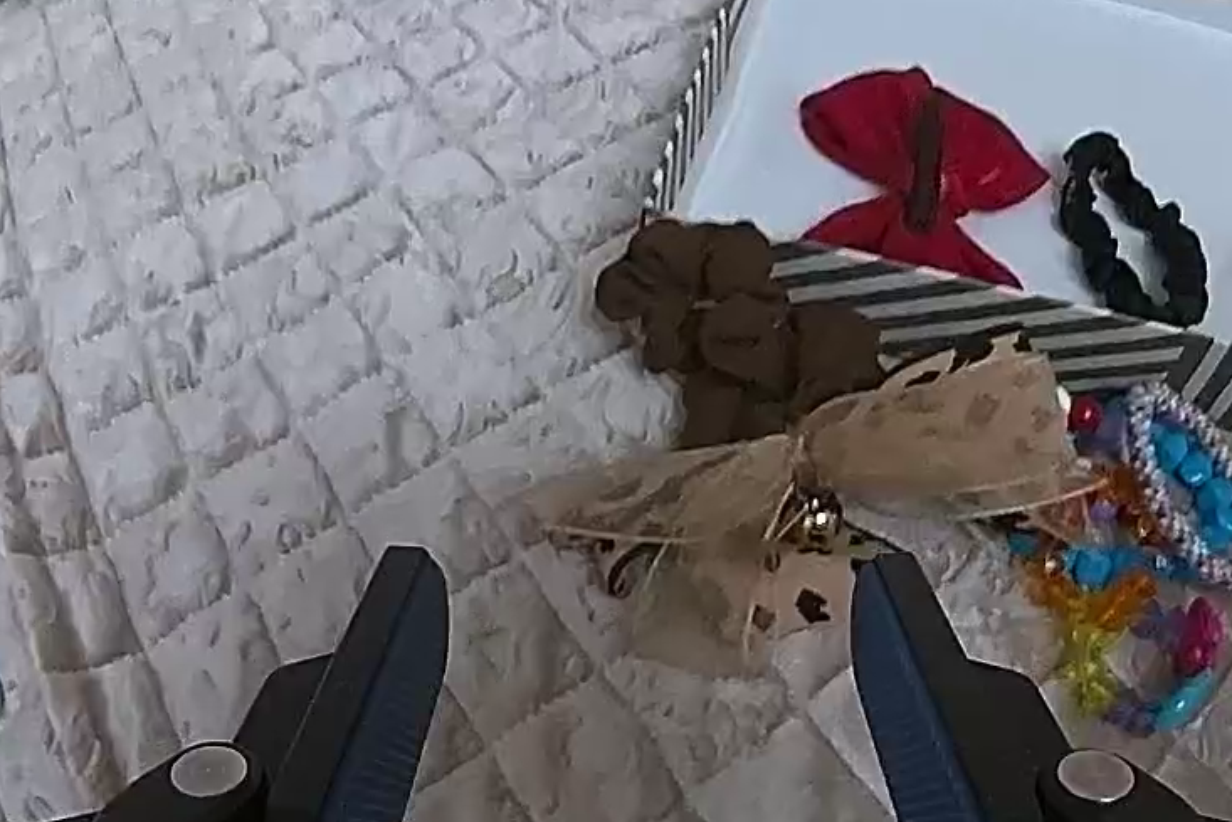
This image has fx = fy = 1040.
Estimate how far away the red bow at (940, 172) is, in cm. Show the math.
Real size ≈ 7.4 cm
Endpoints: (810, 142), (1034, 194)
Size in the image = √((1034 - 810)² + (194 - 142)²) = 230 px
Distance = focal length · real size / size in the image = 1040 · 7.4 / 230 = 33.5 cm
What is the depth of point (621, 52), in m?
0.37
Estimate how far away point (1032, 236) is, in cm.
30.6
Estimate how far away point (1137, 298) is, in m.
0.28
